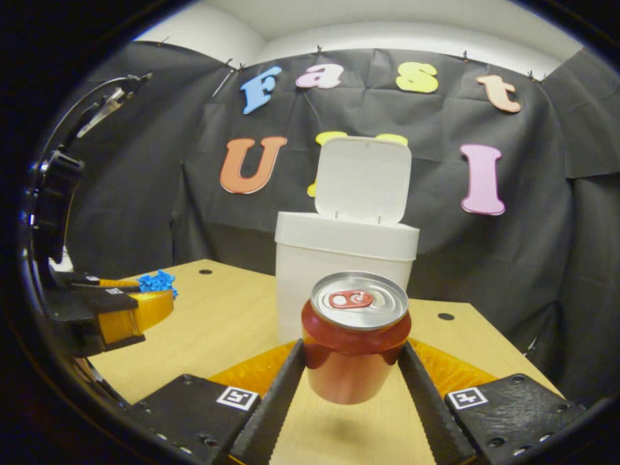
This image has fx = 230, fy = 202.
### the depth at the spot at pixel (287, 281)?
0.305 m

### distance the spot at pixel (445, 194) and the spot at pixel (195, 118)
1.316 m

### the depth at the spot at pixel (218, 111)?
1.000 m

